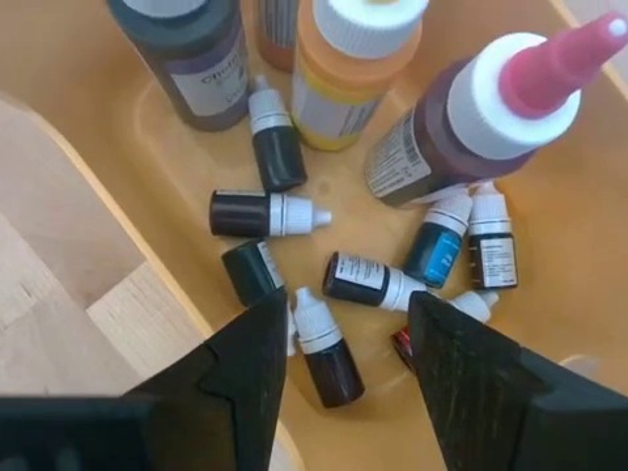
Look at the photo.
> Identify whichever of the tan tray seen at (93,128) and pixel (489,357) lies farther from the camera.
The tan tray seen at (93,128)
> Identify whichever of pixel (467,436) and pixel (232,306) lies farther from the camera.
Pixel (232,306)
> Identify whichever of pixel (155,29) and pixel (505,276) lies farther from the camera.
Pixel (505,276)
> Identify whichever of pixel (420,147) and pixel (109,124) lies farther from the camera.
Pixel (109,124)
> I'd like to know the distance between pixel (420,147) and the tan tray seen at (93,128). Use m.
Around 0.125 m
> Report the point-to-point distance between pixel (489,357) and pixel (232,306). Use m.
Around 0.121 m
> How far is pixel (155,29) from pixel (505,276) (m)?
Around 0.153 m
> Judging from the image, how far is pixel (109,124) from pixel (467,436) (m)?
Around 0.171 m
